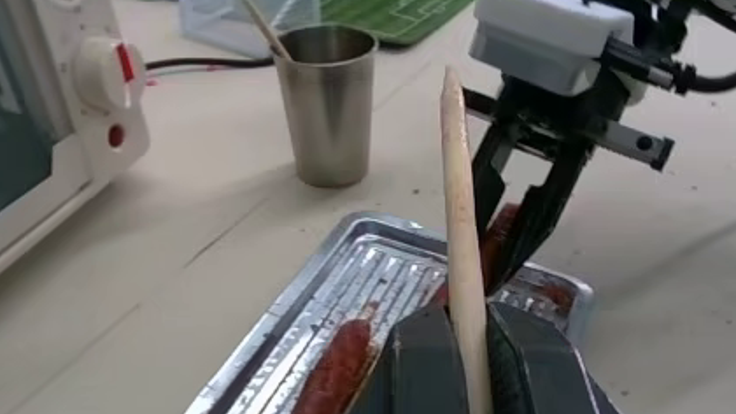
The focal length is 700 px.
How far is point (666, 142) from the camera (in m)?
0.291
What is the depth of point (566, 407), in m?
0.070
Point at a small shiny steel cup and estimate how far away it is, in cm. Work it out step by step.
Pixel: (330, 72)
Edges: (285, 103), (371, 108)
Size in pixels = sqrt((371 - 285)^2 + (108 - 103)^2) = 86 px
Real size ≈ 5.1 cm
Depth = focal length * real size / size in pixels = 700 * 5.1 / 86 = 41.5 cm
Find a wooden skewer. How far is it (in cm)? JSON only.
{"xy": [465, 272], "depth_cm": 10.2}
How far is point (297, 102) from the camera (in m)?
0.407
